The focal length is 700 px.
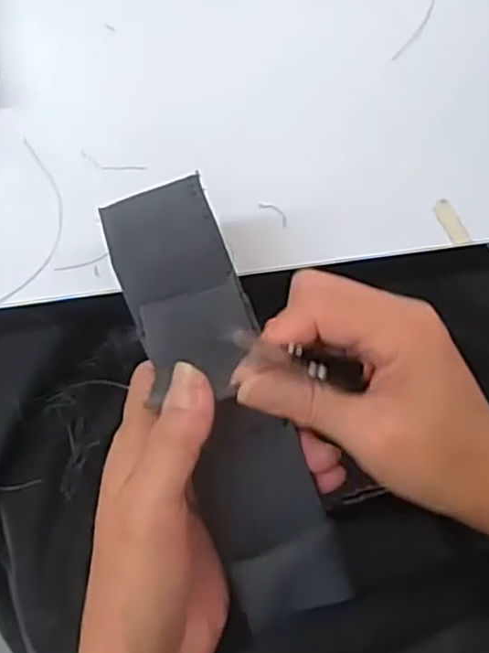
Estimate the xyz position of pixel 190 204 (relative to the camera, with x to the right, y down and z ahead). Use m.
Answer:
(-0.021, -0.049, 0.277)

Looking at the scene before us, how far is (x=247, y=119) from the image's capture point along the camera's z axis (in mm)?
342

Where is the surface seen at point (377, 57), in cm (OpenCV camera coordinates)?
(6.7, -13.6, 34.3)

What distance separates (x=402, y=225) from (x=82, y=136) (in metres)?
0.166

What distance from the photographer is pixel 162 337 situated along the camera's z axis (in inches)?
10.78

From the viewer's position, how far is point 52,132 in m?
0.331

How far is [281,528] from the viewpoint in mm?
286

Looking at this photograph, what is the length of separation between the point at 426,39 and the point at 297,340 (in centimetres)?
19.6

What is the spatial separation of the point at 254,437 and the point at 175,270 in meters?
0.075

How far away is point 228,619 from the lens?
28.8 cm

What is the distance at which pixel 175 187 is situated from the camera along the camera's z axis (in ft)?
0.903

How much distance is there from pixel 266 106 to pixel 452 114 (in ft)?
0.326

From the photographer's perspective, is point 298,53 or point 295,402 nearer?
point 295,402

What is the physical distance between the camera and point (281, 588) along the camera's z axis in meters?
0.284

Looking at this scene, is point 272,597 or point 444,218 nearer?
point 272,597

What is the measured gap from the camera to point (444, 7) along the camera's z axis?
341mm

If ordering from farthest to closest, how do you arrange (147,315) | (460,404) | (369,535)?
(369,535) > (147,315) > (460,404)

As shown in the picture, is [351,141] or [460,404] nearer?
[460,404]

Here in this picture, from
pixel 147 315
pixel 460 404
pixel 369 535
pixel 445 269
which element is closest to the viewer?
pixel 460 404

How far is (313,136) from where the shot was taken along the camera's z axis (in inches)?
13.67

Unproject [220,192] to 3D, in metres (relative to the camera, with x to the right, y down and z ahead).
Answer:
(-0.012, -0.067, 0.345)

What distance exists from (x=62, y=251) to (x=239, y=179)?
9.3 centimetres

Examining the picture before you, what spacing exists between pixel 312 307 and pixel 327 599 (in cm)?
12.1
